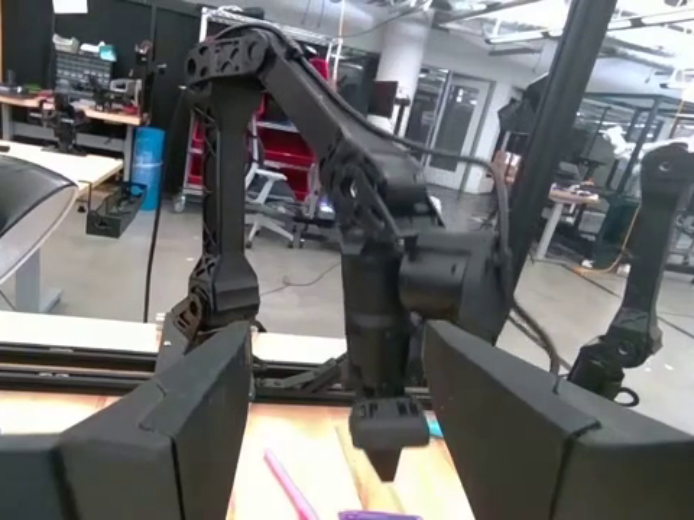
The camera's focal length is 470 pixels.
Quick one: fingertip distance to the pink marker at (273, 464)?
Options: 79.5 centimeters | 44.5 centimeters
44.5 centimeters
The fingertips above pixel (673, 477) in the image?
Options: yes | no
yes
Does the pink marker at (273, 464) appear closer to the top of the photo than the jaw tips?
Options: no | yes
no
